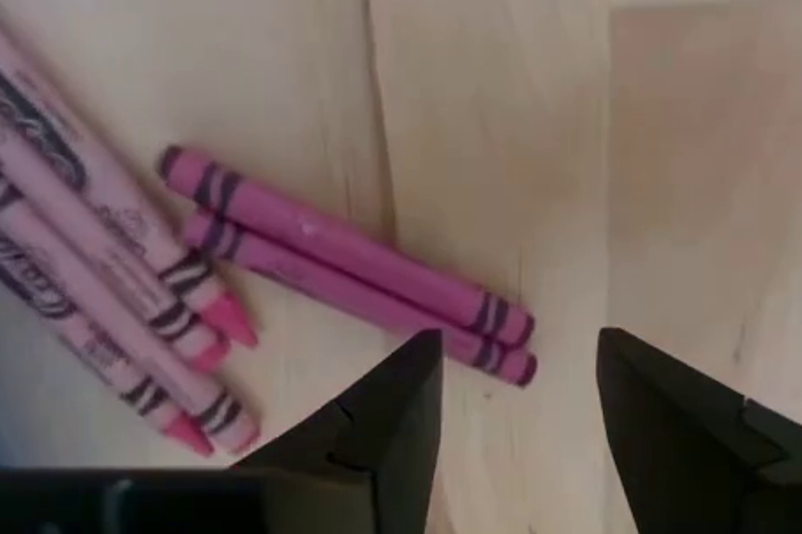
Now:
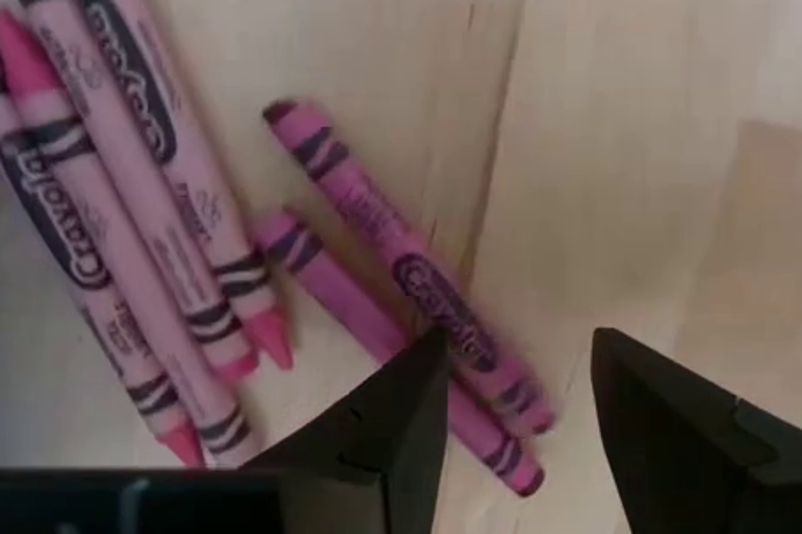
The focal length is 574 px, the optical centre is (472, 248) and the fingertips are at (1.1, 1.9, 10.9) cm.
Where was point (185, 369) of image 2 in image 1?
[164, 367]
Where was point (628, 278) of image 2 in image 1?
[545, 189]
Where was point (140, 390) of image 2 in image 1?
[131, 395]
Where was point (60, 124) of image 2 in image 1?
out of view
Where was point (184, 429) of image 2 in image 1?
[181, 419]
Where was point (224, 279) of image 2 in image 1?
[170, 280]
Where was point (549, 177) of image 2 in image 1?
[439, 113]
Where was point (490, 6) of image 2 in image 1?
out of view
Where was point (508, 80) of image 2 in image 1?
[372, 36]
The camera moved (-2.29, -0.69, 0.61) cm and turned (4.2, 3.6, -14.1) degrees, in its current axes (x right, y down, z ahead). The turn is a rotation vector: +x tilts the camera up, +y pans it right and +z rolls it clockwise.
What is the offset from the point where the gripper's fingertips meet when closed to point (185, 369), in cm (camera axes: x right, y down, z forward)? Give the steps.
In image 1: (164, 367)
Lens distortion: small
With the camera's turn undone = (164, 367) rotated by (-4.2, -3.6, 14.1) degrees = (85, 329)
Shift in x = 85 − 185 = -100 px
Pixels from centre = 85 − 472 = -387 px
Depth = (focal length × move right − pixels from centre × move ahead) / shift = (574 × (-2.29) − (-387) × 0.61) / (-100) = (-1314.46 − (-236.07)) / (-100) = -1078.39 / (-100) = 10.8 cm
Right of the camera = (x − centre x) × depth / focal length = (185 − 472) × 10.8 / 574 = -5.4 cm
Down from the camera = (y − centre y) × depth / focal length = (369 − 248) × 10.8 / 574 = 2.3 cm
Offset = (right, down, depth) − fingertips = (-5.4, 2.3, 10.8) − (1.1, 1.9, 10.9) = (-6.5, 0.4, -0.1) cm
Between the fingers? no
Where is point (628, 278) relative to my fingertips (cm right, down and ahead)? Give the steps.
In image 1: (545, 189)
Lens distortion: small
With the camera's turn undone = (545, 189) rotated by (-4.2, -3.6, 14.1) degrees = (516, 246)
Shift in x = 516 − 628 = -112 px
Pixels from centre = 516 − 472 = 44 px
Depth = (focal length × move right − pixels from centre × move ahead) / shift = (574 × (-2.29) − 44 × 0.61) / (-112) = (-1314.46 − 26.84) / (-112) = -1341.3 / (-112) = 12.0 cm
Right of the camera = (x − centre x) × depth / focal length = (628 − 472) × 12.0 / 574 = 3.3 cm
Down from the camera = (y − centre y) × depth / focal length = (278 − 248) × 12.0 / 574 = 0.6 cm
Offset = (right, down, depth) − fingertips = (3.3, 0.6, 12.0) − (1.1, 1.9, 10.9) = (2.2, -1.3, 1.1) cm
Between the fingers? maybe
